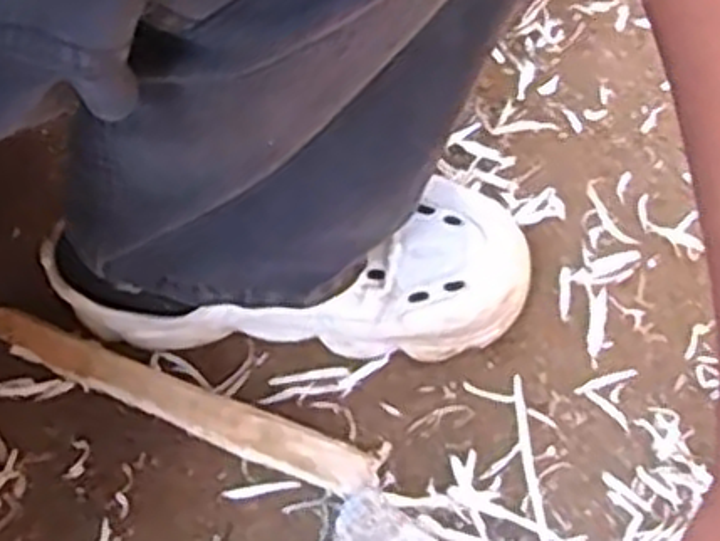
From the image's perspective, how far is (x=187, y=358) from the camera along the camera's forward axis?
0.653 metres

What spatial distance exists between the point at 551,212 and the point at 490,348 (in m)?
0.094

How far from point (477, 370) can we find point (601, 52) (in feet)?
0.765

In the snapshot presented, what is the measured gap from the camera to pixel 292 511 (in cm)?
59.4

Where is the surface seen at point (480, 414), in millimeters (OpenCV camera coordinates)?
(71, 84, 607)

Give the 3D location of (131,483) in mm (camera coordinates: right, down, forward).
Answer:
(-142, 132, 640)

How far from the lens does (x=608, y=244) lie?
24.89 inches

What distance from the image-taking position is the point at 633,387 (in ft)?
2.067

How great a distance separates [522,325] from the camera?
62.1 cm

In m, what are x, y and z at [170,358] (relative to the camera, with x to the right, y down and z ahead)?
(-0.121, 0.056, 0.656)

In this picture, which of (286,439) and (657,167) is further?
(657,167)

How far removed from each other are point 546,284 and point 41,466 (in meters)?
0.338

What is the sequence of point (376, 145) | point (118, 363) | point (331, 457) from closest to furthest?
point (376, 145) → point (331, 457) → point (118, 363)

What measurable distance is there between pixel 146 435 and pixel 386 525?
204mm

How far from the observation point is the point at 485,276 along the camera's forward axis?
56.5cm

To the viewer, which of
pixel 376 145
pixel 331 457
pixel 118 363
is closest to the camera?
pixel 376 145

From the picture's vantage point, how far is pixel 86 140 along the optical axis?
46.8 cm

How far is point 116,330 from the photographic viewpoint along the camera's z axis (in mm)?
640

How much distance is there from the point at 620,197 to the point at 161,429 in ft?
1.046

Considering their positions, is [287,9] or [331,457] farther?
[331,457]

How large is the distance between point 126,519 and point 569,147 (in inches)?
14.19

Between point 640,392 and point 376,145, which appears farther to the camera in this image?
point 640,392

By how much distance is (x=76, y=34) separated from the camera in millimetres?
299
